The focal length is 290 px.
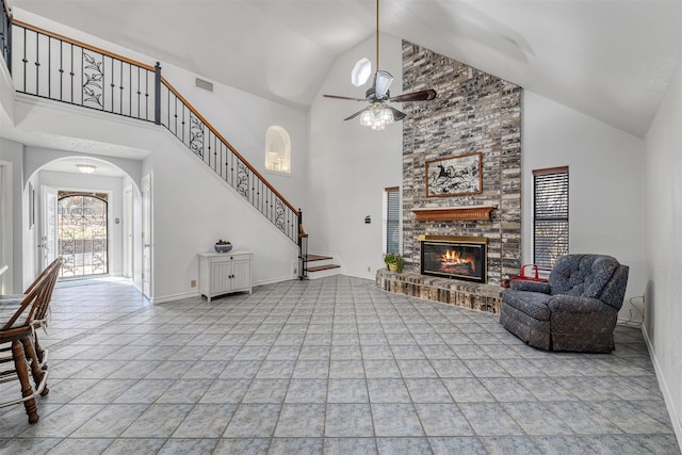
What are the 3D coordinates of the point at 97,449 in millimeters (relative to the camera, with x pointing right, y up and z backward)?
(-1457, -1327, -1750)

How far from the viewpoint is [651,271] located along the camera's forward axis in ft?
10.5

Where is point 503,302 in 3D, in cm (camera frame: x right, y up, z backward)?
(213, -98, -383)

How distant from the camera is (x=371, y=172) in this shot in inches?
279

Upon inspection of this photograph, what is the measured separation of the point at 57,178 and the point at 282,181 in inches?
199

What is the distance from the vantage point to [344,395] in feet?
7.61

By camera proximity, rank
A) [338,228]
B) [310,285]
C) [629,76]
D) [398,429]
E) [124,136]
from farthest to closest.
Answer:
[338,228], [310,285], [124,136], [629,76], [398,429]

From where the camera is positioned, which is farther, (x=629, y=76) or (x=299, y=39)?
(x=299, y=39)

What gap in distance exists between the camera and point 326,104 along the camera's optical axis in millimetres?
8203

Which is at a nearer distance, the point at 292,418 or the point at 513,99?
the point at 292,418

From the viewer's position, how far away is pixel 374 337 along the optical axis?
3.54m

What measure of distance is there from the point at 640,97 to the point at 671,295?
1840 millimetres

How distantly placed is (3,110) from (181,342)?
3091 mm

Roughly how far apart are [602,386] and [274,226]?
5707 mm

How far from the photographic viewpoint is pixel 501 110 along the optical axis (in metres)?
4.96

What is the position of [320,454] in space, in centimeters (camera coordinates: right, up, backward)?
(-12, -134, -172)

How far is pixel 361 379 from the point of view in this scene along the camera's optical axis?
2.56 m

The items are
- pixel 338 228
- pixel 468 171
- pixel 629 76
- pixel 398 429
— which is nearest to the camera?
pixel 398 429

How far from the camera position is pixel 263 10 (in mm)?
6113

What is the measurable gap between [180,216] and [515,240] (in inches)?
224

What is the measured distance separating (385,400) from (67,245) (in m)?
8.35

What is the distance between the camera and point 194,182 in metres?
5.29

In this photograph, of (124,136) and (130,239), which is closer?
(124,136)
